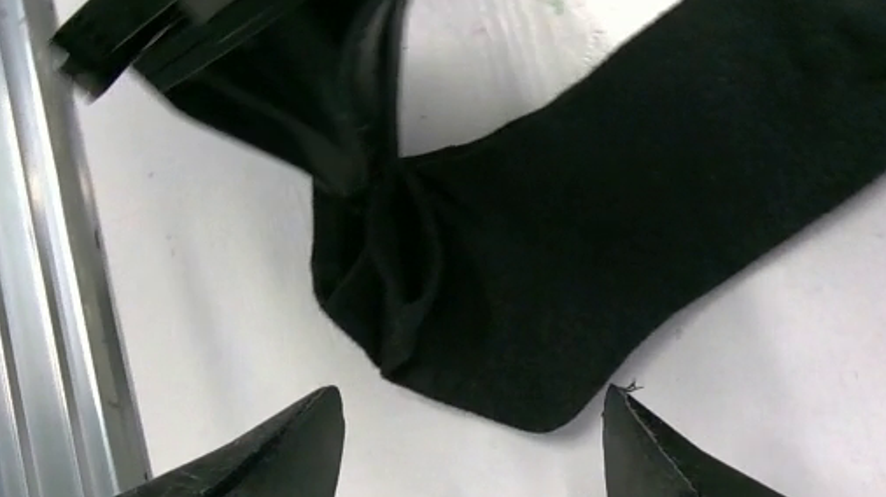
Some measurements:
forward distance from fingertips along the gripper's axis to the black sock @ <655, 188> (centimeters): 10.0
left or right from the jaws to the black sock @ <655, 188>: right
